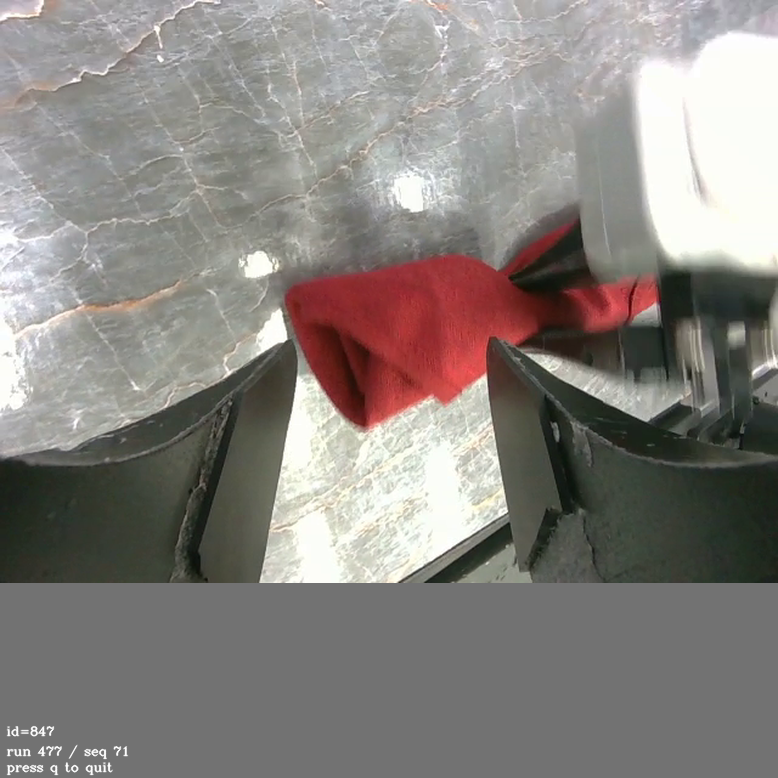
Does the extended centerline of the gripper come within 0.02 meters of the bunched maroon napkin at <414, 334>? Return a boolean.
False

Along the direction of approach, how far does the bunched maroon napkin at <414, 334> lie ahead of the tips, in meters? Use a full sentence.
For the fingertips to be even with the bunched maroon napkin at <414, 334>, the arm must advance 0.029 meters.

